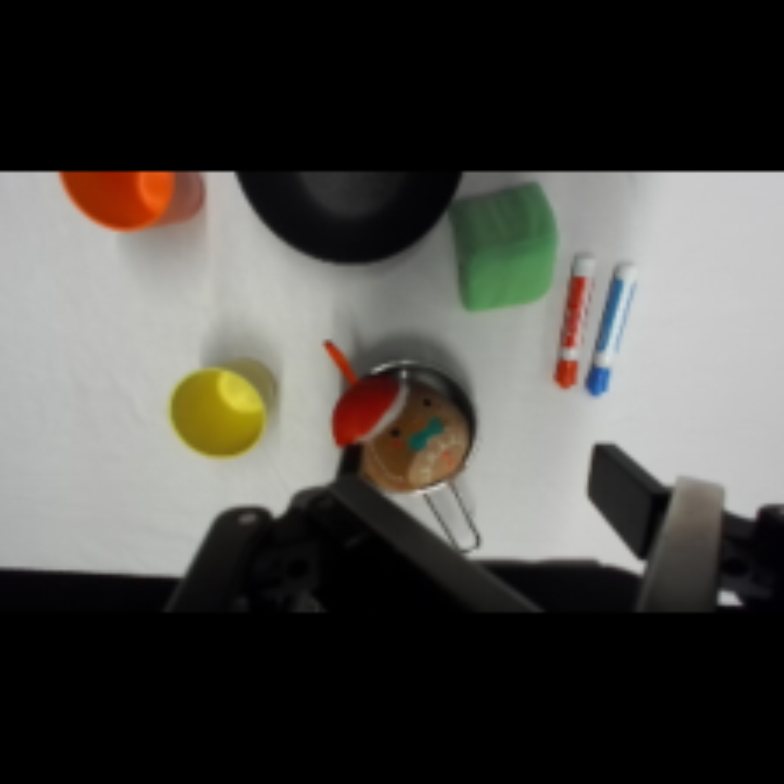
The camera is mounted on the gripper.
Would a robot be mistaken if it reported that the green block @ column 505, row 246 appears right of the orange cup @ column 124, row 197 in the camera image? No.
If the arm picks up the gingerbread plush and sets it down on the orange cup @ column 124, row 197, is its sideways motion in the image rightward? No.
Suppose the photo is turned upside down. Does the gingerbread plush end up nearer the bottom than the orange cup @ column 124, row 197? No.
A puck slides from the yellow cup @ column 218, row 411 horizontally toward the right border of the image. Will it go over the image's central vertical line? Yes.
